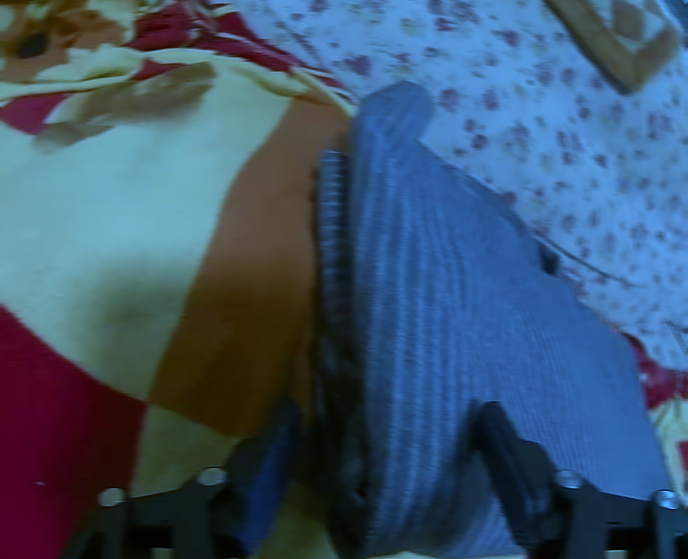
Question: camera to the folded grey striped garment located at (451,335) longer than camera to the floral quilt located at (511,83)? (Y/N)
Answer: N

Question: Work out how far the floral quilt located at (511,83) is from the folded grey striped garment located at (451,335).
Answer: 0.435 m

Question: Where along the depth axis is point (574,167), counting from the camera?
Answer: 0.449 m

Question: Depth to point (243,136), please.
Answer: 0.203 m

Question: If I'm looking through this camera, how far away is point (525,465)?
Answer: 0.072 m

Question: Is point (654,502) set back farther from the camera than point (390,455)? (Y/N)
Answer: N

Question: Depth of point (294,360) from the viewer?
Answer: 0.135 m

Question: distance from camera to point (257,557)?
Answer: 0.090 m

